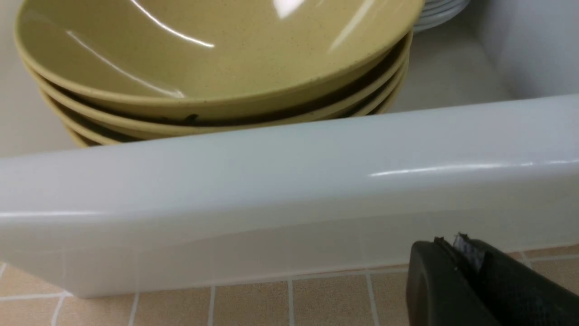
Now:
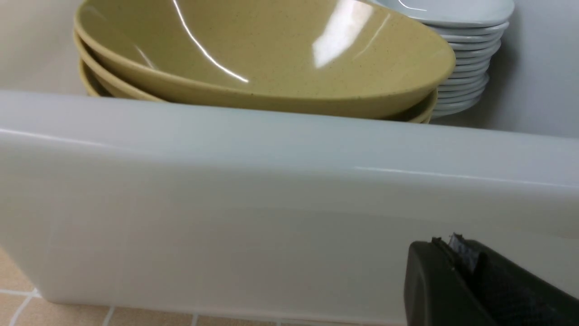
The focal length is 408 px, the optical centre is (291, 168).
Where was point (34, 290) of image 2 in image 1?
[64, 291]
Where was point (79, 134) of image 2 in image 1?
[41, 202]
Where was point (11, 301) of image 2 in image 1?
[48, 304]
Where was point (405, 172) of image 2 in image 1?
[359, 180]
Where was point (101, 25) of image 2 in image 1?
[49, 30]
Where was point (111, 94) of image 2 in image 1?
[75, 111]
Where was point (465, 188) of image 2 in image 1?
[420, 183]
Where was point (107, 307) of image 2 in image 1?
[132, 294]
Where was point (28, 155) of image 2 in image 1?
[3, 227]
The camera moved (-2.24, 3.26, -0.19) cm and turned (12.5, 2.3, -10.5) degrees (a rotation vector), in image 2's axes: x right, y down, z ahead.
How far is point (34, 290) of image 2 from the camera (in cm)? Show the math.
Match in image 1: (64, 291)
Lens distortion: small
Without the rotation = (64, 291) rotated by (-12.5, -2.3, 10.5) degrees = (-8, 349)
Parallax in y = 349 - 290 = 59 px
Pixels from centre = 349 - 168 = 181 px
Depth = (focal length * move down - pixels from centre * move ahead) / parallax = (408 * 3.26 - 181 * (-0.19)) / 59 = (1330.08 - (-34.39)) / 59 = 1364.47 / 59 = 23.1 cm
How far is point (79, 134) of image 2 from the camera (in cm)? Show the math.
Match in image 1: (41, 202)
Lens distortion: small
Without the rotation = (41, 202) rotated by (-12.5, -2.3, 10.5) degrees = (-1, 245)
Parallax in y = 245 - 134 = 111 px
Pixels from centre = 245 - 168 = 77 px
Depth = (focal length * move down - pixels from centre * move ahead) / parallax = (408 * 3.26 - 77 * (-0.19)) / 111 = (1330.08 - (-14.63)) / 111 = 1344.71 / 111 = 12.1 cm
